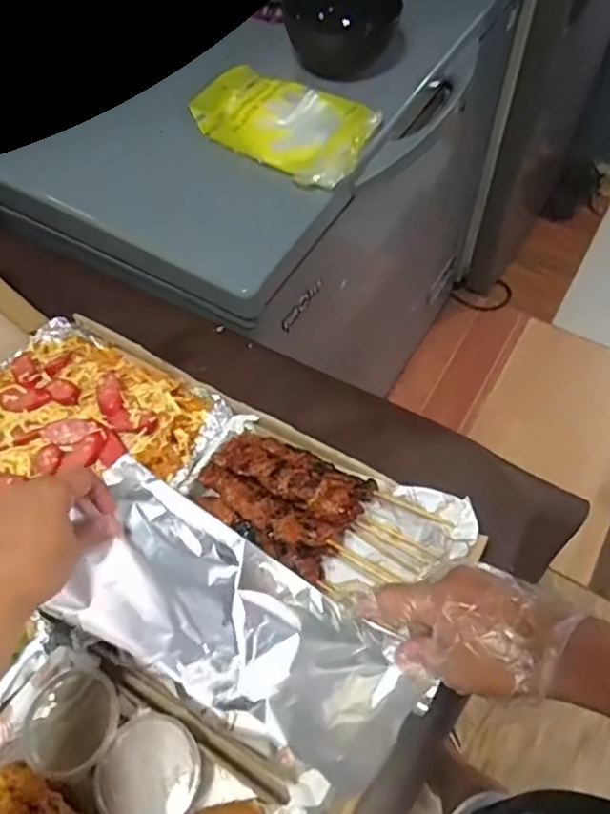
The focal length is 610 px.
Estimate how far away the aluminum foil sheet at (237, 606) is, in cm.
44.0
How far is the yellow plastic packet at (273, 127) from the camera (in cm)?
71.1
